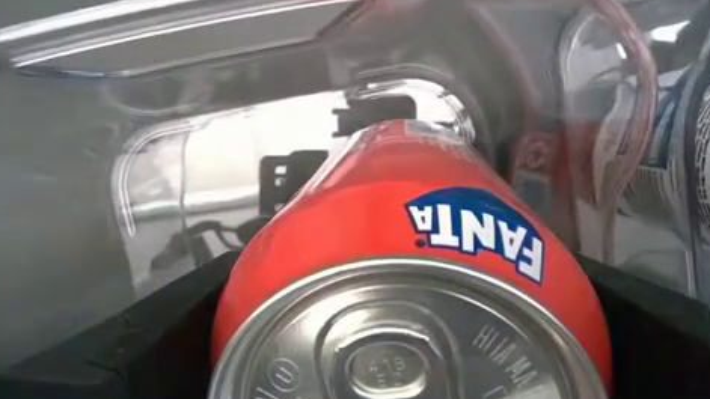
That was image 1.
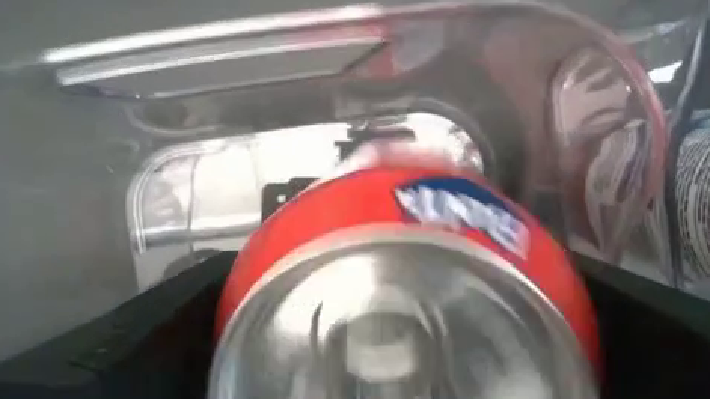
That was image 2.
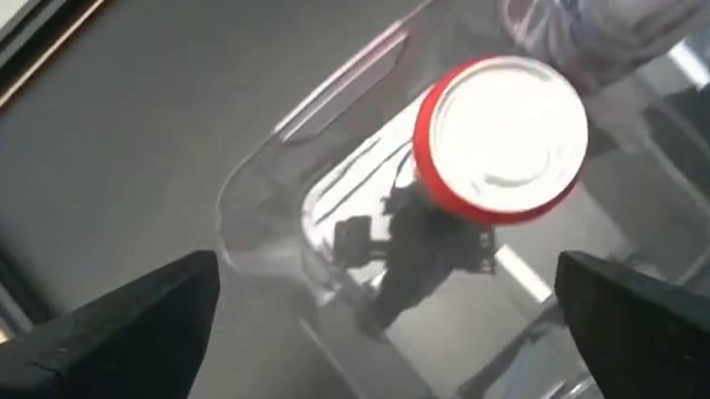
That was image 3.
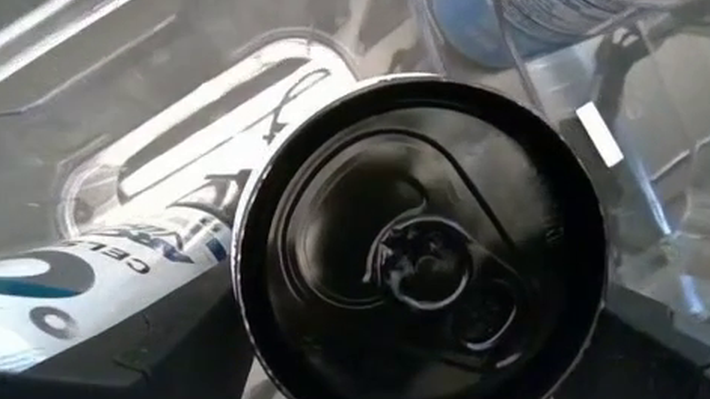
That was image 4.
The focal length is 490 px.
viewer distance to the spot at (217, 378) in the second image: 7 cm
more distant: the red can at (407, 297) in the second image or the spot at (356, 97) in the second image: the spot at (356, 97) in the second image
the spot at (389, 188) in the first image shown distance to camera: 8 cm
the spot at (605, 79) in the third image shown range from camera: 26 cm
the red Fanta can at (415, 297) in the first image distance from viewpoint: 7 cm
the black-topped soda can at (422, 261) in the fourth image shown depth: 8 cm
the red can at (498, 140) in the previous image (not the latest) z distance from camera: 17 cm
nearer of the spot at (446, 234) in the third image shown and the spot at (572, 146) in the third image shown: the spot at (572, 146) in the third image shown
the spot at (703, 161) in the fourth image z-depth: 24 cm
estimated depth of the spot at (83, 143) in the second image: 20 cm
